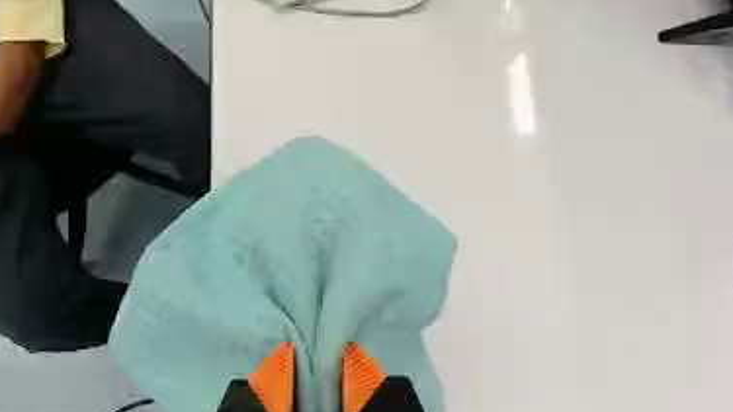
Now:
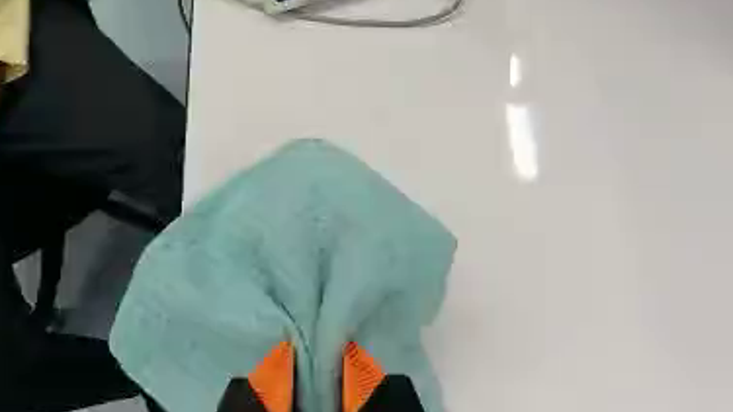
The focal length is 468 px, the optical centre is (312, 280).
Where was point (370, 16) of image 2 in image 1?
[359, 7]
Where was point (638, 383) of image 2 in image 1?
[546, 294]
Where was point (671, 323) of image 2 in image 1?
[575, 251]
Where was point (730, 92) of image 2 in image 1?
[651, 73]
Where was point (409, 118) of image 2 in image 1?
[387, 94]
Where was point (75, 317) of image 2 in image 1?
[99, 267]
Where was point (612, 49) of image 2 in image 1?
[553, 35]
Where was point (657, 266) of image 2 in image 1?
[570, 209]
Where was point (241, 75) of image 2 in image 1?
[254, 59]
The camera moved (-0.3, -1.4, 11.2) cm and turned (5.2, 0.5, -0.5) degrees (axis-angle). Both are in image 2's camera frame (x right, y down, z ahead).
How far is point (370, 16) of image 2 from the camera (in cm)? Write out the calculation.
In image 1: (359, 7)
Lens distortion: small
Corrected for the turn = (359, 7) rotated by (-5.2, -0.5, 0.5) degrees = (355, 62)
Shift in y = 62 - 16 = 46 px
Pixels from centre = 62 - 280 = -218 px
Depth = (focal length × move down - pixels from centre × move ahead) / shift = (468 × (-1.4) - (-218) × 11.2) / 46 = (-655.2 - (-2441.6)) / 46 = 1786.4 / 46 = 38.8 cm
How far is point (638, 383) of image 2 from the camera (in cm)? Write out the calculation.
In image 1: (546, 294)
Lens distortion: small
Corrected for the turn = (546, 294) rotated by (-5.2, -0.5, 0.5) degrees = (542, 339)
Shift in x = 542 - 638 = -96 px
Pixels from centre = 542 - 312 = 230 px
Depth = (focal length × move right - pixels from centre × move ahead) / shift = (468 × (-0.3) - 230 × 11.2) / (-96) = (-140.4 - 2576) / (-96) = -2716.4 / (-96) = 28.3 cm
